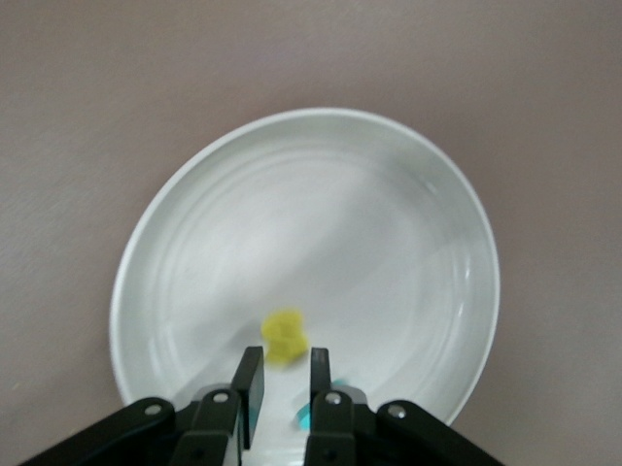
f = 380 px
camera distance: the surface at 363,284 less than the surface at 243,369? True or false?
False
How far is the point @ 286,339 away from the plate @ 389,224?
0.084 meters
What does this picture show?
A black two-fingered gripper is above a round white dish on a plain brownish surface, with a small blurry yellow object and a partly hidden blue-green one near the fingers.
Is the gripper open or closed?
Partly open
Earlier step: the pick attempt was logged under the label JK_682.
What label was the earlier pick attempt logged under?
The pick attempt was logged under JK_682.
depth check: the surface at 385,412 vs the surface at 228,284, which is farther
The surface at 228,284
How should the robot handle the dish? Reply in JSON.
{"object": "dish", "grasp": "hold it by the rim", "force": "gentle but firm", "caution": "keep it level so nothing slides out"}
